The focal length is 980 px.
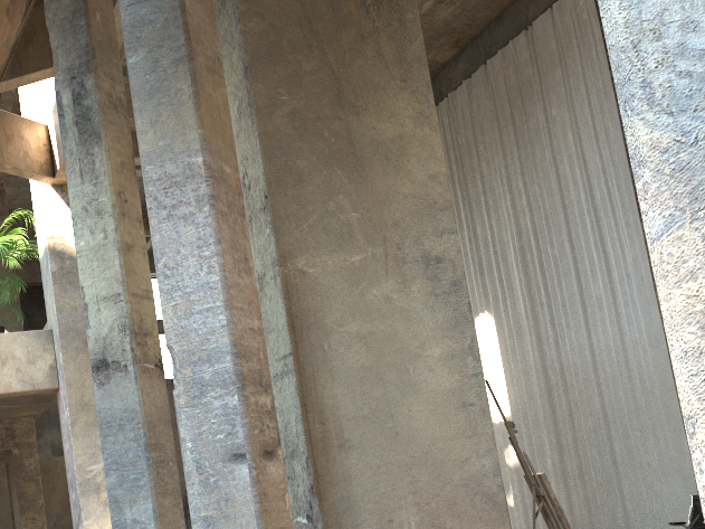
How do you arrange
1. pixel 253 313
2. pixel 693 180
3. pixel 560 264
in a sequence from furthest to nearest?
pixel 560 264
pixel 253 313
pixel 693 180

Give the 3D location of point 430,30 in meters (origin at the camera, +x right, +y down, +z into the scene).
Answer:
(1.37, -4.11, 18.10)

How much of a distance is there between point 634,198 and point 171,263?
1180cm

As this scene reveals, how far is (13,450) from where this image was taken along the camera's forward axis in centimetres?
1746

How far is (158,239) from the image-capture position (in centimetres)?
418

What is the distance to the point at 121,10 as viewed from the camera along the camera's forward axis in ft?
14.5

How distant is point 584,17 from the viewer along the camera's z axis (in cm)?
1571

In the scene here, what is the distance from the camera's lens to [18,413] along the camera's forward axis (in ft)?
56.3

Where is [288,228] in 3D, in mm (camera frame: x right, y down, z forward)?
(-329, -180, 5084)

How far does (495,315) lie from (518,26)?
16.5ft

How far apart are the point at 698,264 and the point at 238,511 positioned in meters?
2.73

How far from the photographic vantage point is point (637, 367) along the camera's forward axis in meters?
14.8

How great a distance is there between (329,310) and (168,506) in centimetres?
161

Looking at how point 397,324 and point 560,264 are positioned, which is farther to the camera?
point 560,264

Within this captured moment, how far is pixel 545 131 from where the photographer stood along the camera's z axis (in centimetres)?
1655

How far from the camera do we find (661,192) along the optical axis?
154 cm

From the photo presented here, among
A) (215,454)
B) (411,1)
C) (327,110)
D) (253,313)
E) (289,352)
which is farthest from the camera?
(411,1)

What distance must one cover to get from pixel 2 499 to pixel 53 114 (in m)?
17.5

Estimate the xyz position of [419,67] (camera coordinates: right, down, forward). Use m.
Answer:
(0.37, -1.09, 5.69)

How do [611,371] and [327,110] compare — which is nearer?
[327,110]

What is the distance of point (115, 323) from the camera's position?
5743mm

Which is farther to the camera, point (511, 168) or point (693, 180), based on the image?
point (511, 168)

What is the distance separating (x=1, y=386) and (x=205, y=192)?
801 centimetres
